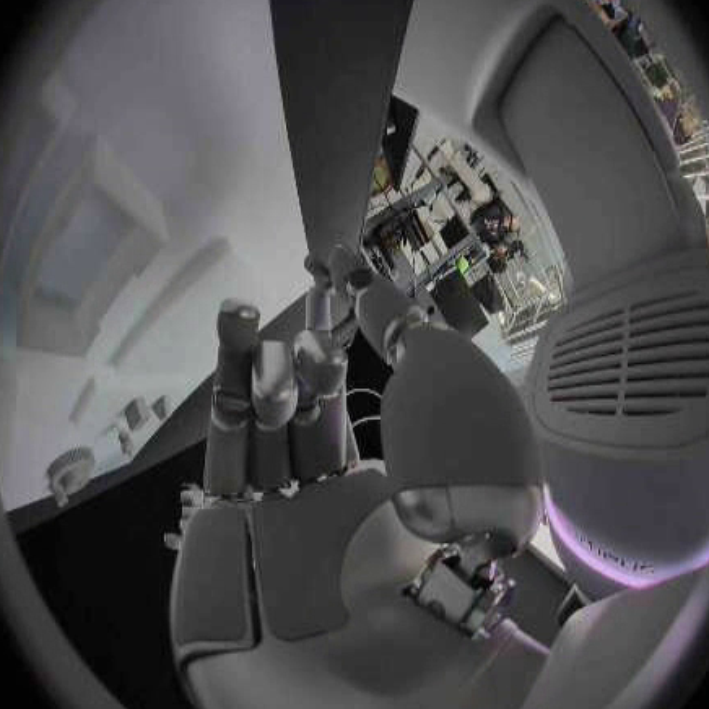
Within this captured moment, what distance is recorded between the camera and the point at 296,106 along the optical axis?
7.4cm

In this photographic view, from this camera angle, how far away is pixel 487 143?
0.161 meters

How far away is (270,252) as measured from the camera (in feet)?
0.509

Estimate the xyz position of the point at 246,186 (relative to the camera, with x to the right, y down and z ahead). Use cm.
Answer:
(-5.6, -6.8, 9.1)

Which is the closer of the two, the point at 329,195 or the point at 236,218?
the point at 236,218

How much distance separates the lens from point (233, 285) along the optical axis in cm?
15.0

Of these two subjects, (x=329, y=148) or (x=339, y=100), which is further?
(x=329, y=148)

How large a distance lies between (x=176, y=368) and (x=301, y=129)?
19.5 cm

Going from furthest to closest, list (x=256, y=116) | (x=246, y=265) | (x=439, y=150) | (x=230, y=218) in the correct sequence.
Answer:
1. (x=439, y=150)
2. (x=246, y=265)
3. (x=230, y=218)
4. (x=256, y=116)

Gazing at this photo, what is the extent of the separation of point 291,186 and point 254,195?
0.083ft

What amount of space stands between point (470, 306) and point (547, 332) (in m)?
1.057

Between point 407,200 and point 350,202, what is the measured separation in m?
1.049

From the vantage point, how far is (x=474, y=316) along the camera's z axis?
109.5 cm

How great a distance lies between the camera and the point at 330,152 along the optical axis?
114mm

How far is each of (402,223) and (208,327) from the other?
1.179 meters

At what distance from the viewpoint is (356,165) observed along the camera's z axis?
139mm

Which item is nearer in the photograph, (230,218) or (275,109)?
(275,109)

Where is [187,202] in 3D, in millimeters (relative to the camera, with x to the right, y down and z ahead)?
(-76, -54, 72)

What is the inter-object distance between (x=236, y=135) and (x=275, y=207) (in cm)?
5.4

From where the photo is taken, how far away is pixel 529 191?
16.7 cm

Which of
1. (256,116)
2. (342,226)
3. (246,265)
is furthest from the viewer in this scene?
(342,226)

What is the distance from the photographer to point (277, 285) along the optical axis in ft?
0.672

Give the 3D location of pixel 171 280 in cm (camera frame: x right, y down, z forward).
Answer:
(-10.7, -3.3, 9.8)
